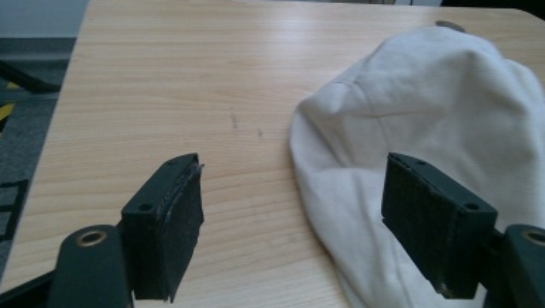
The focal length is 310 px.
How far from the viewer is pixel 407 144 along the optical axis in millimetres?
209

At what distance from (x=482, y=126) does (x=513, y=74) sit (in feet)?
0.10

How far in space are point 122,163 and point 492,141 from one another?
23.8 centimetres

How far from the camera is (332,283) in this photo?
7.42 inches

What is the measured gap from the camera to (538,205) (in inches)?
5.54

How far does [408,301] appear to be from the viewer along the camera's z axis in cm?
16.0

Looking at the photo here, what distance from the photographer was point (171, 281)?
0.07 meters

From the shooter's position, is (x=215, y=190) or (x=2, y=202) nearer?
(x=215, y=190)

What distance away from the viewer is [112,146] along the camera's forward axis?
23.5 cm

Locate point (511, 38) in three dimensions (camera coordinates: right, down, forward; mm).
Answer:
(396, -191, 521)

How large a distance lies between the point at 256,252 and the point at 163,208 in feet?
0.44

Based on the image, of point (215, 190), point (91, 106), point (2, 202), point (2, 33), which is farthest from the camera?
point (2, 33)

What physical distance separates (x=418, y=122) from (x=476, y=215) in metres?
0.14

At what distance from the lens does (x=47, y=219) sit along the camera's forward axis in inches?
7.34

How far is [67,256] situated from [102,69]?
0.29 meters

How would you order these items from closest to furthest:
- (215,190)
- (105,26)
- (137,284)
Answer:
1. (137,284)
2. (215,190)
3. (105,26)

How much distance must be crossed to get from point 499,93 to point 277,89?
197 millimetres

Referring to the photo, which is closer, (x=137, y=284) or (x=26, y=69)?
(x=137, y=284)

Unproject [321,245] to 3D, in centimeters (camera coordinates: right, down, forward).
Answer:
(3.2, 6.1, 20.5)

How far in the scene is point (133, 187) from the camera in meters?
0.21

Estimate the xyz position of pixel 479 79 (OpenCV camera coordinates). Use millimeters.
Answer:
(113, -41, 172)

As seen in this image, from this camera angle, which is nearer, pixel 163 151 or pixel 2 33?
pixel 163 151

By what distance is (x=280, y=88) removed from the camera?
0.32 m
